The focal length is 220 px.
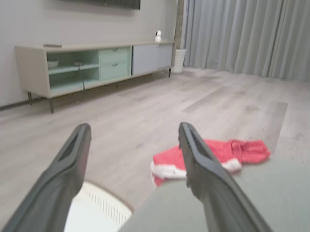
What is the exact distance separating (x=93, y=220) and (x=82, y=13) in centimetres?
204.4

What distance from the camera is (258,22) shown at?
3439mm

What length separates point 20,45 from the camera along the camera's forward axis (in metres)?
1.707

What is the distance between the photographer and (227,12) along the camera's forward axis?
3610mm

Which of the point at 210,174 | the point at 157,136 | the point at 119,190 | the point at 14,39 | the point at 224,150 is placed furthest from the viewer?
the point at 14,39

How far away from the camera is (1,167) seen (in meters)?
1.022

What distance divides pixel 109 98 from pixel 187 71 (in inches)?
77.19

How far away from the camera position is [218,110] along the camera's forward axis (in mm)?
1970

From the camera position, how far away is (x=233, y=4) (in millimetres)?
3542

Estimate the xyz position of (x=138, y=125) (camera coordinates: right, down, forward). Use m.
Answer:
(-0.119, 0.069, 1.586)

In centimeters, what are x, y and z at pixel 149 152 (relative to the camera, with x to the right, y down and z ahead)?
(-3.3, 20.7, 124.8)

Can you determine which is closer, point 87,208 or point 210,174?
point 210,174

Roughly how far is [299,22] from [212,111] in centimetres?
232.2

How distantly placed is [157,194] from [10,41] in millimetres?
1818

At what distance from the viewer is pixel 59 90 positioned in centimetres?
169.9

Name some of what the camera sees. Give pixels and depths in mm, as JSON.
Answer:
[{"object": "low cabinet", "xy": [79, 68], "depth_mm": 1820}]

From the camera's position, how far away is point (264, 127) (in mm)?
1658

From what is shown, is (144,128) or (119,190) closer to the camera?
(119,190)
